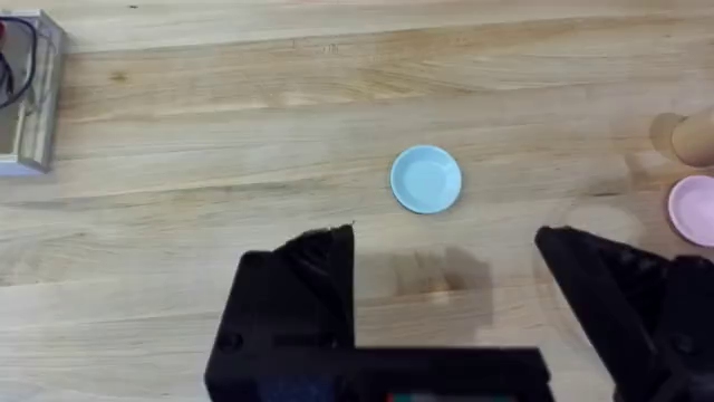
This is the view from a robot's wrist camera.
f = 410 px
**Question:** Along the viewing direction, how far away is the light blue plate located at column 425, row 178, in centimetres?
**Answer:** 46.4

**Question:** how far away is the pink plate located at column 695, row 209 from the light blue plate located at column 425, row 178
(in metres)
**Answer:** 0.303

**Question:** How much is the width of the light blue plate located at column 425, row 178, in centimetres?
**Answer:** 8.1

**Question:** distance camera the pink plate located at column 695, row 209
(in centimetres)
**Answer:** 45.5

